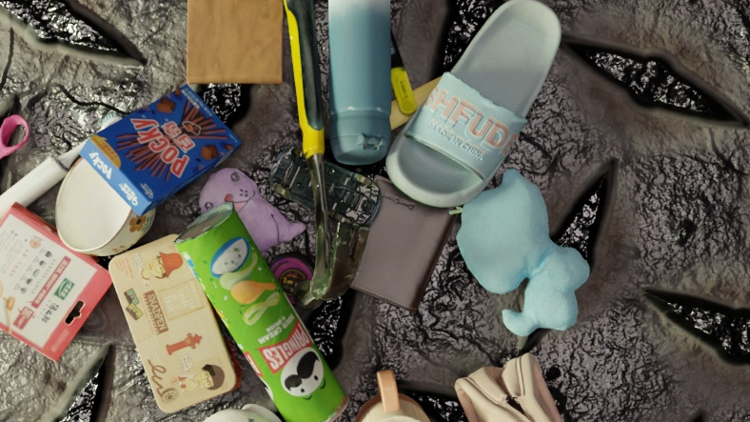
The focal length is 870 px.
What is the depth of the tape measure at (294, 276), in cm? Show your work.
Endpoints: (273, 260), (299, 305)
Physical size ≈ 5.4 cm
Size in pixels = √((299 − 273)² + (305 − 260)²) = 52 px
Distance = focal length × physical size ÷ size in pixels = 870 × 5.4 ÷ 52 = 90.3 cm
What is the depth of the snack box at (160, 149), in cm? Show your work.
Endpoints: (108, 184), (214, 112)
Physical size ≈ 12.6 cm
Size in pixels = √((214 − 108)² + (184 − 112)²) = 128 px
Distance = focal length × physical size ÷ size in pixels = 870 × 12.6 ÷ 128 = 85.6 cm
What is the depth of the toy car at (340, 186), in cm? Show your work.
Endpoints: (273, 166), (378, 209)
Physical size ≈ 11.8 cm
Size in pixels = √((378 − 273)² + (209 − 166)²) = 113 px
Distance = focal length × physical size ÷ size in pixels = 870 × 11.8 ÷ 113 = 90.8 cm
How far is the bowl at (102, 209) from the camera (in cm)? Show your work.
Endpoints: (63, 180), (141, 238)
Physical size ≈ 9.9 cm
Size in pixels = √((141 − 63)² + (238 − 180)²) = 97 px
Distance = focal length × physical size ÷ size in pixels = 870 × 9.9 ÷ 97 = 88.8 cm
